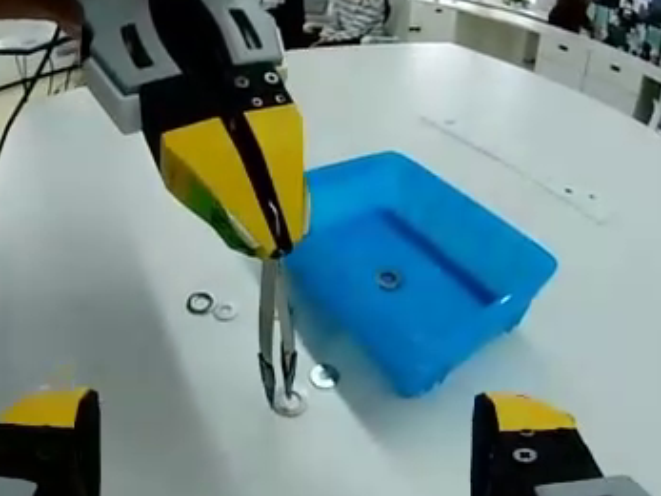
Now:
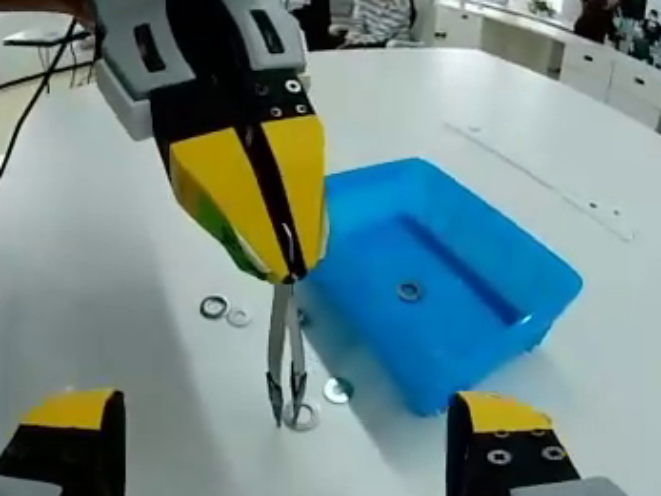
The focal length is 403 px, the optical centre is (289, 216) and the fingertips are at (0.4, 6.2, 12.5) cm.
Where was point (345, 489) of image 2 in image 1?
[336, 473]
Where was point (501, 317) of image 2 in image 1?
[479, 300]
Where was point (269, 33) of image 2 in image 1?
[247, 30]
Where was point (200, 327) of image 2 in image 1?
[187, 322]
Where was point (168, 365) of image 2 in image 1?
[157, 359]
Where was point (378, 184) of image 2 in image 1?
[355, 178]
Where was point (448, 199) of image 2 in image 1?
[425, 191]
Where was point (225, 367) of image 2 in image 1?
[213, 359]
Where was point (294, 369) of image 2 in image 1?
[284, 349]
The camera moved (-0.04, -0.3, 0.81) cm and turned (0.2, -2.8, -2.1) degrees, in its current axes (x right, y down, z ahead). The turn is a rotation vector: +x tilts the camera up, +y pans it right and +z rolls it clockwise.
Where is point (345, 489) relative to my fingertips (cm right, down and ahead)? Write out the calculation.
Same point in image 1: (336, 473)
Lens distortion: too large to triangulate
Depth ≈ 15.4 cm
Right of the camera ≈ 2.6 cm
Down from the camera ≈ 12.6 cm
From the fingertips = (right, down, depth) - fingertips = (2.6, 12.6, 15.4) - (0.4, 6.2, 12.5) = (2.2, 6.4, 2.9) cm
Between the fingers? no
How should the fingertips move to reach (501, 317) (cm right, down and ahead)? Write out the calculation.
Same point in image 1: (479, 300)
Lens distortion: too large to triangulate
Depth ≈ 23.5 cm
Right of the camera ≈ 14.1 cm
Down from the camera ≈ 6.7 cm
From the fingertips = (right, down, depth) - fingertips = (14.1, 6.7, 23.5) - (0.4, 6.2, 12.5) = (13.7, 0.5, 11.0) cm
Between the fingers? no
